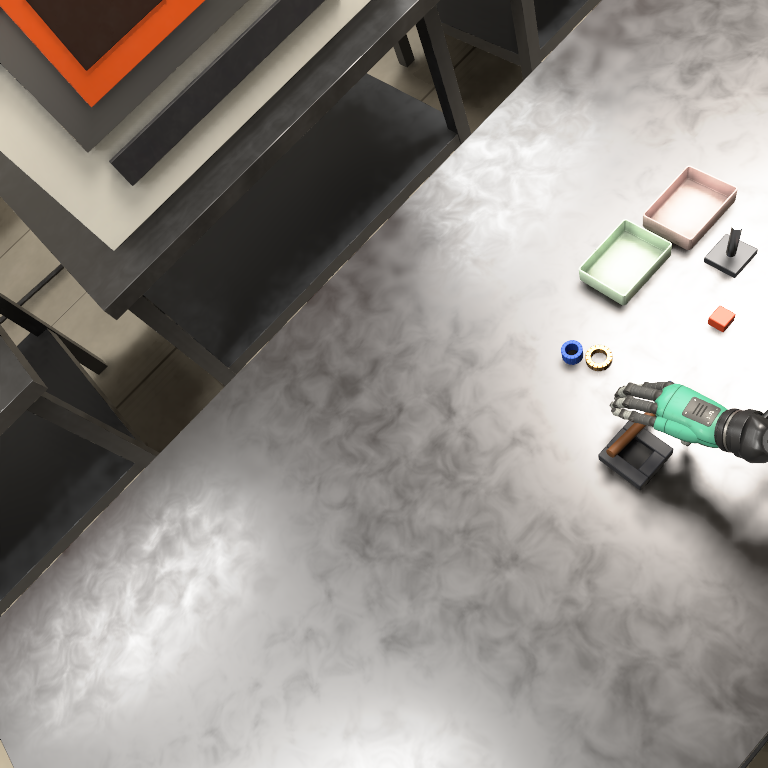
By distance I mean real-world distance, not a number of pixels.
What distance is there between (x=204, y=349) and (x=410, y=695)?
4.074ft

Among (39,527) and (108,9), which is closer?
(108,9)

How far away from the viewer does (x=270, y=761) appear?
1.069 meters

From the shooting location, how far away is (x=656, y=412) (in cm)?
96.2

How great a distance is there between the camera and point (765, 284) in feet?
3.720

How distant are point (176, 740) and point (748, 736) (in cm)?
86.2

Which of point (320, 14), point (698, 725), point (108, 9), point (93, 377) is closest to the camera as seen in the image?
point (698, 725)

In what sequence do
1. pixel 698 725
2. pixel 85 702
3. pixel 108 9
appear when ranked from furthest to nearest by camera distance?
pixel 108 9 > pixel 85 702 > pixel 698 725

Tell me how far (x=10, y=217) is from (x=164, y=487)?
8.608 ft

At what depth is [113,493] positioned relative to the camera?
2086 millimetres

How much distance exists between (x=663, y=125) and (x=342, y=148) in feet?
4.164

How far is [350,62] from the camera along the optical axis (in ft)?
5.660

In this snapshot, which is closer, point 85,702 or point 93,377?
point 85,702

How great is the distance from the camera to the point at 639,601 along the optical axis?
39.38 inches

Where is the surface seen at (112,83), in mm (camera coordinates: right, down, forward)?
(-555, -614, 1397)

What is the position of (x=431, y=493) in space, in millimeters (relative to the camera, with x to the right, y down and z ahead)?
(81, 187, 1166)

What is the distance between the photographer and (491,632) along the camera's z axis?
104.6 centimetres

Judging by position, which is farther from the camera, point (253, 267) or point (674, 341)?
point (253, 267)

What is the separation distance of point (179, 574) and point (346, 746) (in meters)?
0.431

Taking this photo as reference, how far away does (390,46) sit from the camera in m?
1.766

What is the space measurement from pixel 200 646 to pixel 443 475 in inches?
20.23

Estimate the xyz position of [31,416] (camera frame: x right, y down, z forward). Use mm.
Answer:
(-1179, 109, 2287)

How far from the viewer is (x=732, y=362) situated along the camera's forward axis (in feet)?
3.605
